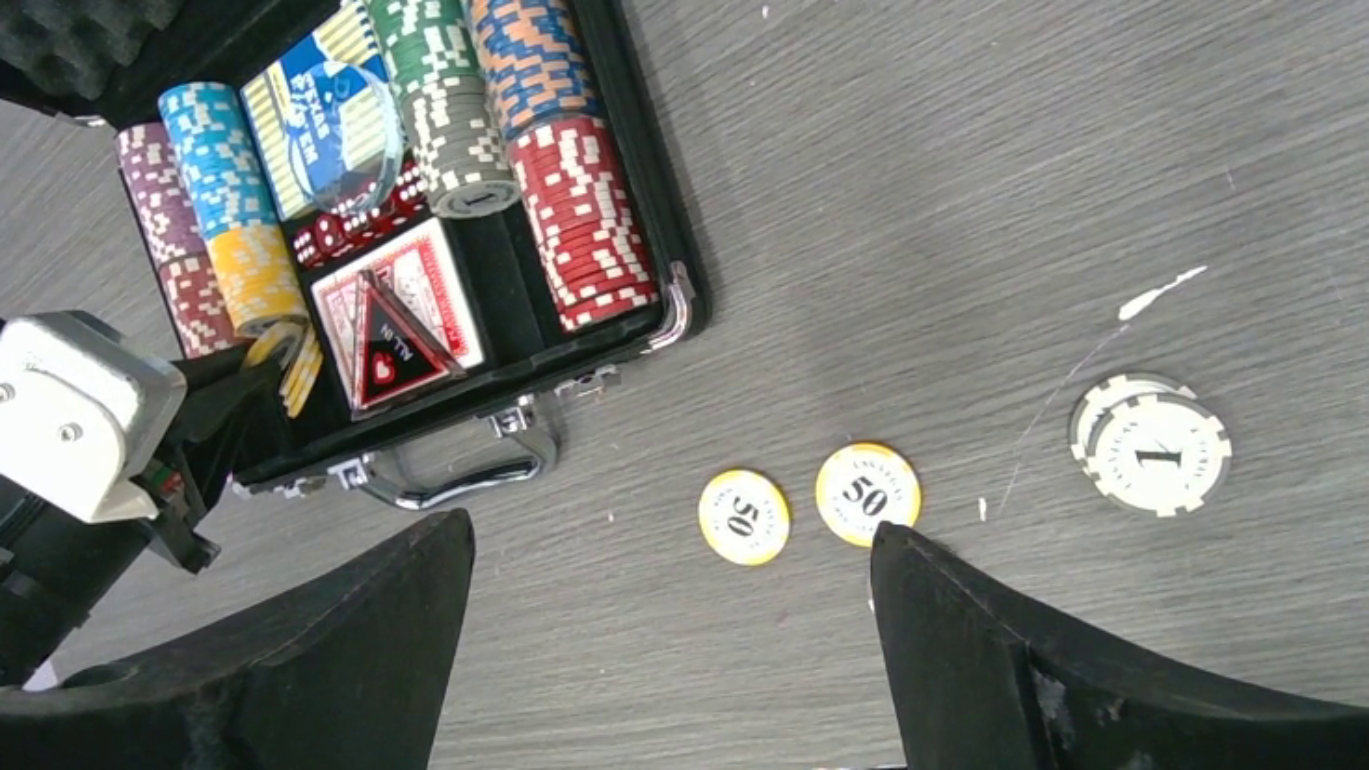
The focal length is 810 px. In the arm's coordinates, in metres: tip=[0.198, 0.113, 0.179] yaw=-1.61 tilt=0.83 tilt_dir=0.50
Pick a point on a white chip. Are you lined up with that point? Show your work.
White chip: pixel (865, 488)
Going straight down, the gripper lands at: (901, 418)
Offset right in the image ≈ -0.011 m
Offset up in the image ≈ -0.027 m
Image right, in the arm's axes = (cos(yaw), sin(yaw)) = (cos(-1.61), sin(-1.61)) = (-0.039, -0.999)
Image up, in the arm's axes = (-sin(yaw), cos(yaw)) = (0.999, -0.039)
Move = offset right × image right + offset up × image up = -0.011 × (-0.039, -0.999) + (-0.027) × (0.999, -0.039) = (-0.027, 0.012) m
New position = tip + move = (0.198, 0.113) + (-0.027, 0.012) = (0.171, 0.125) m
Distance to move = √((-0.027)² + 0.012²) = 0.030 m
Lined up (within 0.02 m)? 0.030 ≥ 0.02, so no
